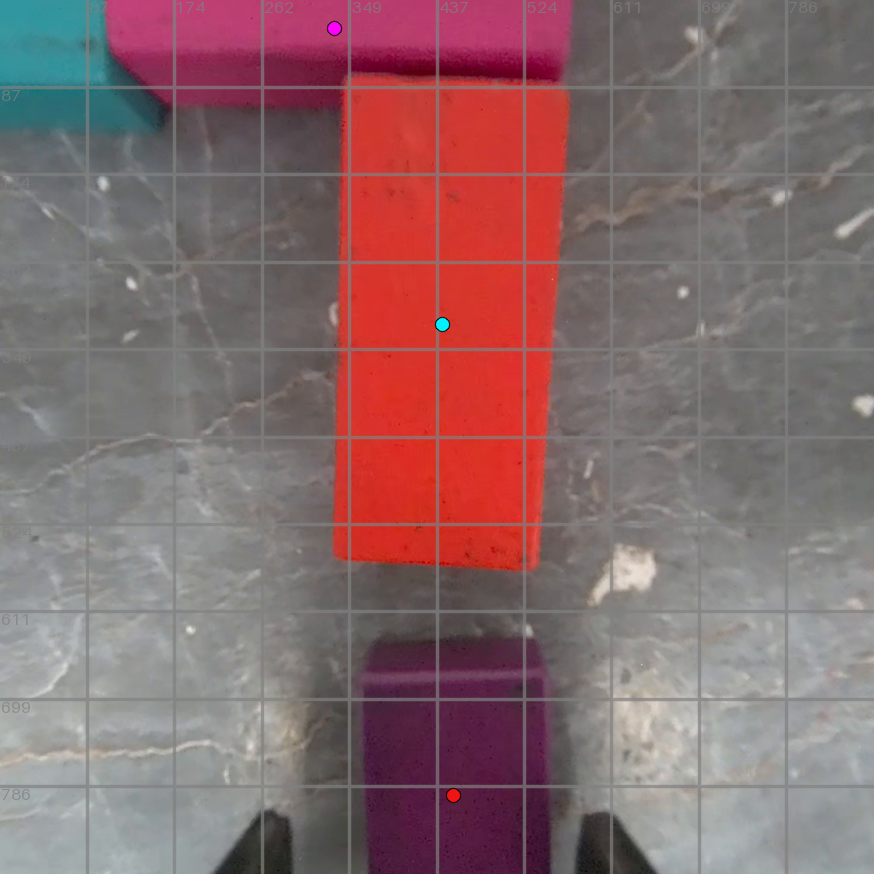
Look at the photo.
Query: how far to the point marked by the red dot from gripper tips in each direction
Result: 0 millimetres to the right, 12 millimetres up and 2 millimetres back in the hand's frame.
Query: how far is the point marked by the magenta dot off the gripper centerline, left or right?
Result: About 15 millimetres to the left, I think.
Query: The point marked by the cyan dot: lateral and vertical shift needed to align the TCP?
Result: 2 millimetres to the left and 71 millimetres up to line up with the point marked by the cyan dot.
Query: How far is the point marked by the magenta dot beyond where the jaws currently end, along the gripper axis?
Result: 30 millimetres ahead.
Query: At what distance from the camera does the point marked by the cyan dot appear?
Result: Somewhere near 80 millimetres.
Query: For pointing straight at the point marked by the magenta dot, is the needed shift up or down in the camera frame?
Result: Camera frame says up.
